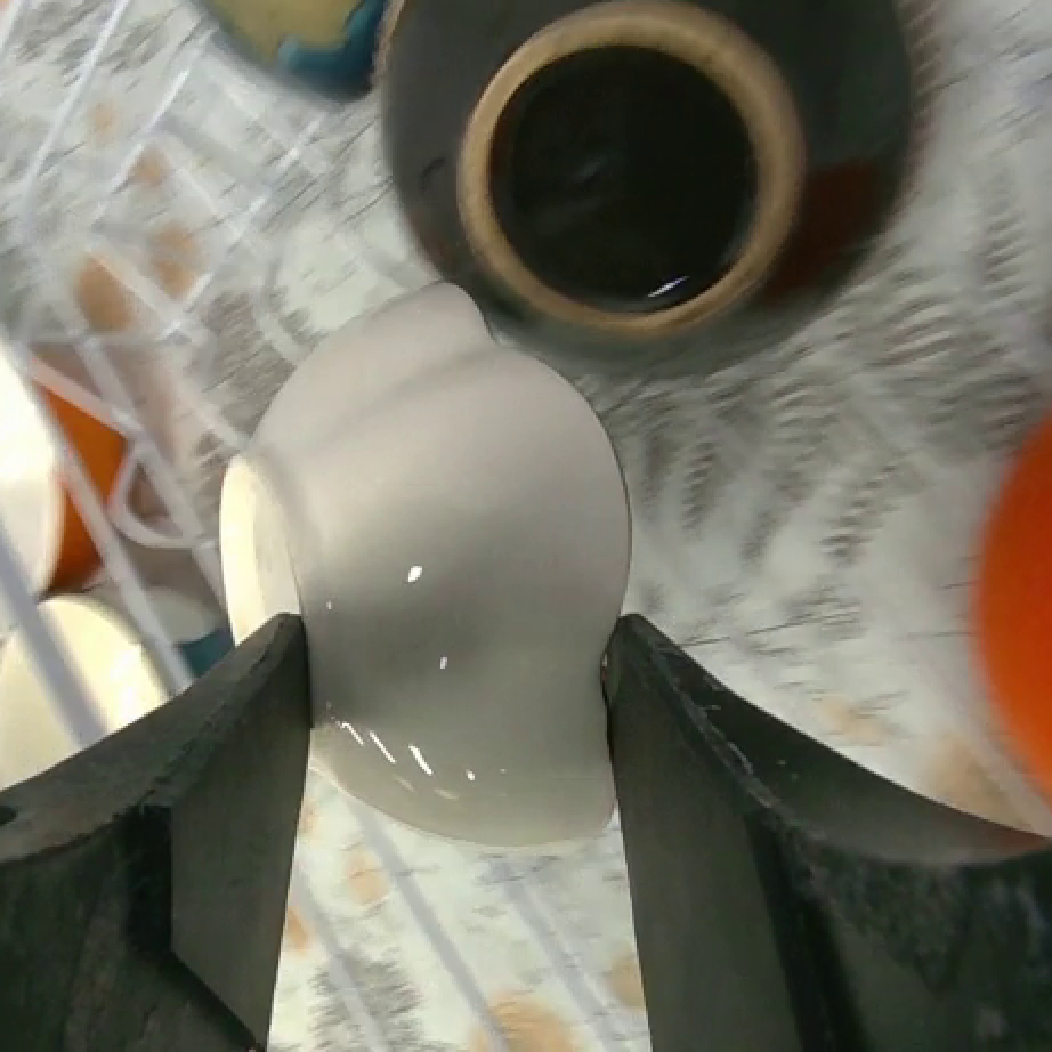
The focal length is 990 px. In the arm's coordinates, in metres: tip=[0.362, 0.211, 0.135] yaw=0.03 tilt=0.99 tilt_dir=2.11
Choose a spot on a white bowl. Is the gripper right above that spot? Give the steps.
White bowl: pixel (457, 576)
Spot straight below the gripper: (460, 636)
Error right in the picture ≈ 0.007 m
Error up in the picture ≈ 0.011 m
Picture right, in the arm's axes = (cos(yaw), sin(yaw)) = (cos(0.03), sin(0.03)) = (1.000, 0.030)
Picture up, in the arm's axes = (-sin(yaw), cos(yaw)) = (-0.030, 1.000)
Move = error right * picture right + error up * picture up = 0.007 * (1.000, 0.030) + 0.011 * (-0.030, 1.000) = (0.007, 0.011) m
Goal = tip + move = (0.362, 0.211) + (0.007, 0.011) = (0.369, 0.222) m
Length of the move = sqrt(0.007^2 + 0.011^2) = 0.013 m
Lined up (within 0.02 m)? 0.013 < 0.02, so yes
